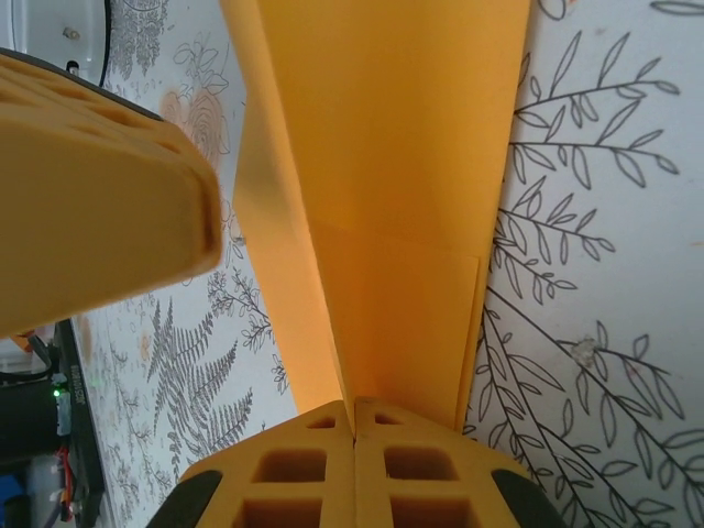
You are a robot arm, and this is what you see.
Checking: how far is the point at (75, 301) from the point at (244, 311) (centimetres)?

9.3 cm.

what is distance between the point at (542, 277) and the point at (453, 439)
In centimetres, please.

3.1 cm.

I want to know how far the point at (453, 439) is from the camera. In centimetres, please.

7.3 cm.

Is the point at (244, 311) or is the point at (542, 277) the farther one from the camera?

The point at (244, 311).

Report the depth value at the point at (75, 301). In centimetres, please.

5.6 cm.

